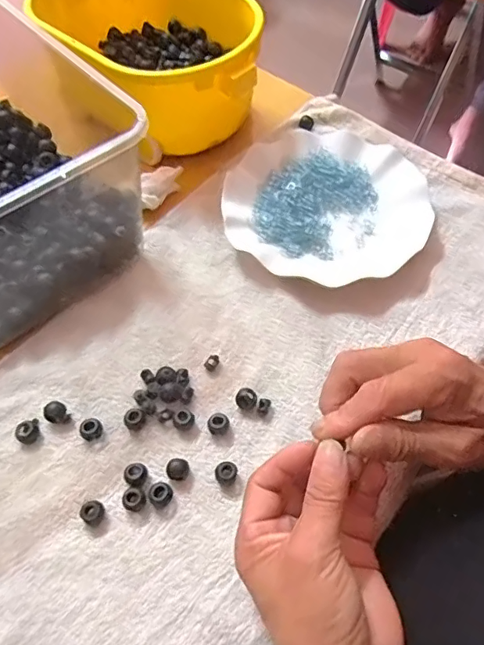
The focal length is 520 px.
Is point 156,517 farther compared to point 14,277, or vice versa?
point 14,277

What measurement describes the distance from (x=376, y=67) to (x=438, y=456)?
4.366 feet

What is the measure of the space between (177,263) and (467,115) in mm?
1238

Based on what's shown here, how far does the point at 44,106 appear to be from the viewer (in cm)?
57.3

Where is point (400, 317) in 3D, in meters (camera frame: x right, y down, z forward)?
(0.130, -0.004, 0.423)

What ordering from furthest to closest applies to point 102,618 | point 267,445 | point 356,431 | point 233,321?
point 233,321 > point 267,445 > point 102,618 > point 356,431

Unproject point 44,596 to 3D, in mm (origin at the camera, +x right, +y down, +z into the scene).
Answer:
(-121, 168, 322)

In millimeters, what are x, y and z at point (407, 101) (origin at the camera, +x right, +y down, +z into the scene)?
(450, -600, 1409)

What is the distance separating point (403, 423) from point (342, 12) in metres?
1.83

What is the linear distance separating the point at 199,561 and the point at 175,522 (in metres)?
0.03

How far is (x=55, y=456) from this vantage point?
371mm

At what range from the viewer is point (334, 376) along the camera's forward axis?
1.000ft

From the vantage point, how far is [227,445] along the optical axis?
1.217 ft

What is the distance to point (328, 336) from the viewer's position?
0.41m

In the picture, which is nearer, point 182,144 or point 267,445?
point 267,445

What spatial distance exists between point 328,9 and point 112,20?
4.726ft

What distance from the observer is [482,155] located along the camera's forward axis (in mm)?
1394

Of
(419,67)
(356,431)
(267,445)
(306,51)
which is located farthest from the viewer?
(306,51)

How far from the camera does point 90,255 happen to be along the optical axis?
1.347 feet

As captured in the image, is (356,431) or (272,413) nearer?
(356,431)

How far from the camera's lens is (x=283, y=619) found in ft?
0.83

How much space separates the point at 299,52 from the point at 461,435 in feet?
6.61

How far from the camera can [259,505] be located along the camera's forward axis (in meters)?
0.30
